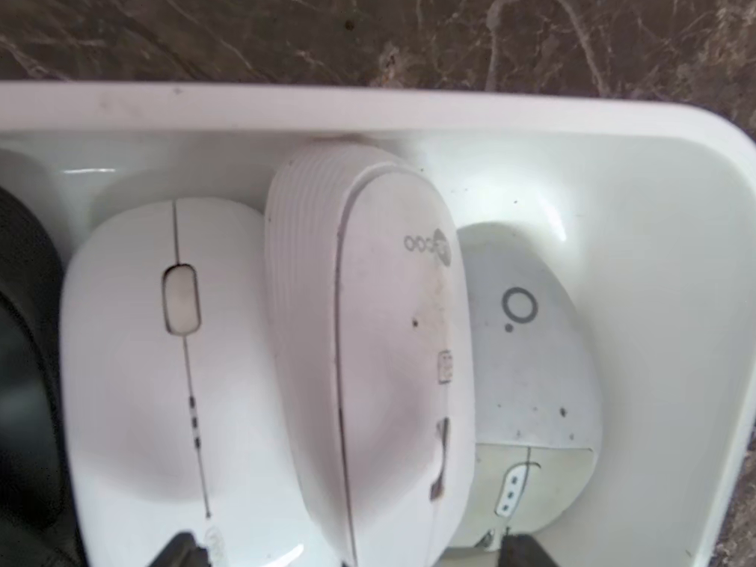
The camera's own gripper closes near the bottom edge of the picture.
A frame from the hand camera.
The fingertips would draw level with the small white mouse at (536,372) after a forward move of 2.3 inches.
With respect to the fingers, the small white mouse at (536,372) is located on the right.
